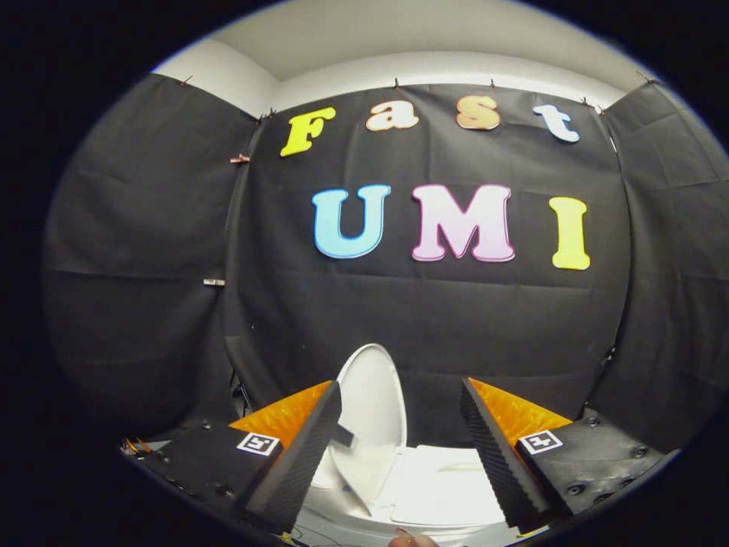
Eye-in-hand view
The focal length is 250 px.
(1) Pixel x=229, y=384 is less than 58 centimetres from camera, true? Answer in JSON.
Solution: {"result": false}
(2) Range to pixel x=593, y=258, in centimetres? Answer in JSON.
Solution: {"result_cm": 60.3}
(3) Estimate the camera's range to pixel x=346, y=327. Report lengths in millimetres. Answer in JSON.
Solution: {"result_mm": 882}
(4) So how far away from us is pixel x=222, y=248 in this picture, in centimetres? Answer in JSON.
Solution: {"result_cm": 105.6}
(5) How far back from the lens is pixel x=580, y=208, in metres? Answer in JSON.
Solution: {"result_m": 0.623}
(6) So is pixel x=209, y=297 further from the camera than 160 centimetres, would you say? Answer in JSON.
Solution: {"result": false}
